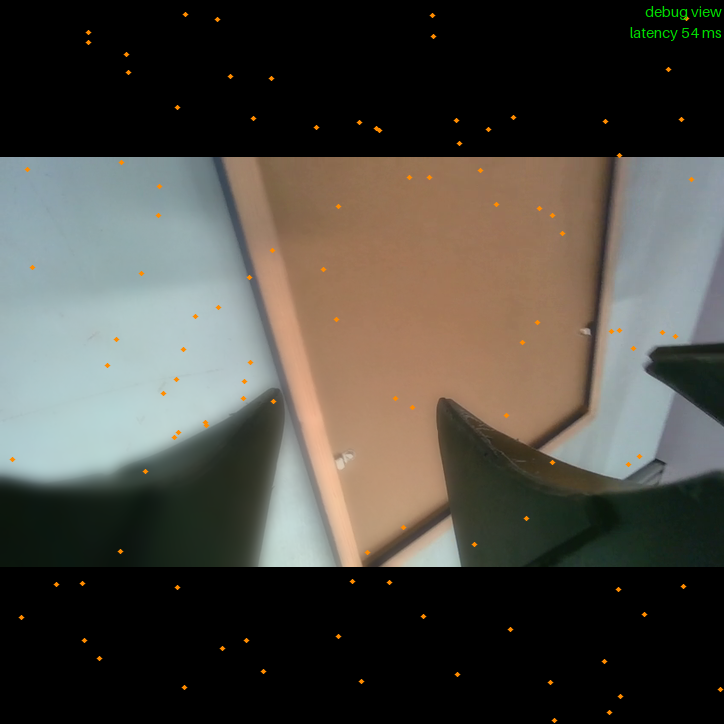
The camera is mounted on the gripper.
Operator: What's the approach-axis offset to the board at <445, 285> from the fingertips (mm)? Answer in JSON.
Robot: {"answer_mm": 128}
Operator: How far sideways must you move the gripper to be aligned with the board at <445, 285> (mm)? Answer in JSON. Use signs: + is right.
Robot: {"right_mm": 60}
